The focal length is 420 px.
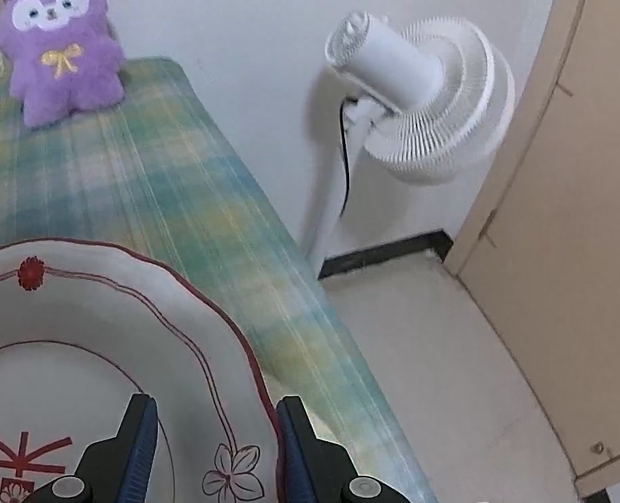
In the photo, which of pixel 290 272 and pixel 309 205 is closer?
pixel 290 272

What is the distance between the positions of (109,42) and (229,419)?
0.459 metres

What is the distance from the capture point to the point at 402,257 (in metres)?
1.369

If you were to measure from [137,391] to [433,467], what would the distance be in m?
1.004

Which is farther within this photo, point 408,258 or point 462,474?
point 408,258

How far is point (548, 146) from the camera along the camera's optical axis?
0.919 m

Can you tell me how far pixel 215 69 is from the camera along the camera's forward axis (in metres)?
0.611

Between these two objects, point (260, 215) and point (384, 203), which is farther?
point (384, 203)

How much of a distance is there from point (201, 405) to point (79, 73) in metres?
0.412

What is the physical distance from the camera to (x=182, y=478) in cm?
10.7

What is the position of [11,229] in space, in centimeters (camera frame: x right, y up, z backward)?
(-24.0, 2.5, -28.0)

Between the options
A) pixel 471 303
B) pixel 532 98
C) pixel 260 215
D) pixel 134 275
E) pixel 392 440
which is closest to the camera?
pixel 134 275

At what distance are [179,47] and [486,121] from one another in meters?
0.444

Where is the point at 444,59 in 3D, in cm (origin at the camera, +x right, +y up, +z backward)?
(21.3, 28.6, -56.1)

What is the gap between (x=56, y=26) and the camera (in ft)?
1.143

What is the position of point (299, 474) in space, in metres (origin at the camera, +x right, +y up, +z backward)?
(0.000, -0.050, -0.085)

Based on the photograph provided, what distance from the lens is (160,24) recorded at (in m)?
0.512

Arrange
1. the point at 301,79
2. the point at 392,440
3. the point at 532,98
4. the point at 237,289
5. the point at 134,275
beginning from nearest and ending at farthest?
the point at 134,275 < the point at 392,440 < the point at 237,289 < the point at 301,79 < the point at 532,98

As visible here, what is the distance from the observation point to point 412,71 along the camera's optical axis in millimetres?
540

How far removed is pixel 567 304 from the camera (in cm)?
97.6

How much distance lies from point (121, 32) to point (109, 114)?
0.180 metres

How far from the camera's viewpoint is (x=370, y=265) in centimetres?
131.0

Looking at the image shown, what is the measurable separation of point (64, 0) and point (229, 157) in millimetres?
279
